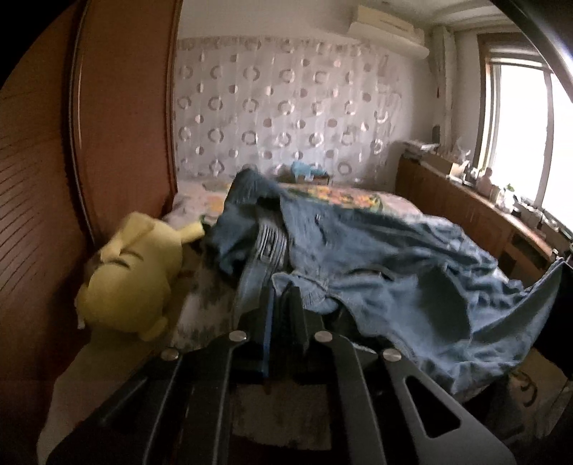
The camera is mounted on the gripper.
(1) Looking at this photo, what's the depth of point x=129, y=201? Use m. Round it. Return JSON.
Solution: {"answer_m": 0.7}
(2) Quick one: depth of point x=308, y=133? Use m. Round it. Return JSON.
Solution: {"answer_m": 2.0}
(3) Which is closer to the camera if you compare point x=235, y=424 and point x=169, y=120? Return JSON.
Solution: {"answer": "point x=235, y=424"}
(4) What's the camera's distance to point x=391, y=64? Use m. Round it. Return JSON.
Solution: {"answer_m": 1.6}
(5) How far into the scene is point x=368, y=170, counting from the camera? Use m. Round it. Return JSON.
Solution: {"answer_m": 2.2}
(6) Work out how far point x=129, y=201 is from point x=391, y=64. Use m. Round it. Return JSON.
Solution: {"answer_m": 2.6}
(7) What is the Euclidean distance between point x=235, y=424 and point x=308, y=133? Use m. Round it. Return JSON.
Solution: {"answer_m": 2.2}
